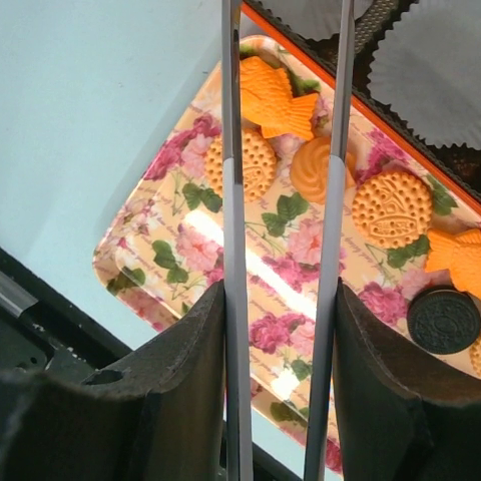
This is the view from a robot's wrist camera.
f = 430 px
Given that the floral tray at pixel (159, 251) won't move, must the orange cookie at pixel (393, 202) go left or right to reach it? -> left
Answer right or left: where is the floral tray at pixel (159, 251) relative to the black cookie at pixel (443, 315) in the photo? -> left
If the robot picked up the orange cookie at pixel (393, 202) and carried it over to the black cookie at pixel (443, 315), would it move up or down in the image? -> down
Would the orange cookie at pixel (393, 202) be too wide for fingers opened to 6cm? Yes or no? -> no
